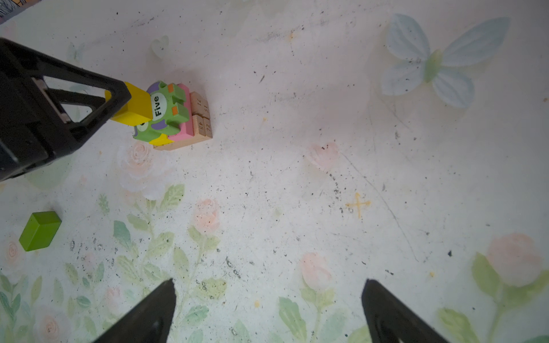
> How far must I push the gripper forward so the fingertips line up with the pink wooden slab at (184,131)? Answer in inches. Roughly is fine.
7 inches
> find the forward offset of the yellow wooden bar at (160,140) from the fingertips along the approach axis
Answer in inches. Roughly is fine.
7 inches
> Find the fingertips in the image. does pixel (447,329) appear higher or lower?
lower
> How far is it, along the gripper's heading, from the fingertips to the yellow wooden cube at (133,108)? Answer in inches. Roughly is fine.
6 inches
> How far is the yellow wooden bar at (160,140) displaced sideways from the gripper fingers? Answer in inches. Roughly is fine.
left 5 inches
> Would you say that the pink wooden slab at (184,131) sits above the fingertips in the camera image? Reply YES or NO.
YES
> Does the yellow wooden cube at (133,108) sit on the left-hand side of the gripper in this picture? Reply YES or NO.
YES
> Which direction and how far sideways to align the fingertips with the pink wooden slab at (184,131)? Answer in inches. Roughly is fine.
left 4 inches
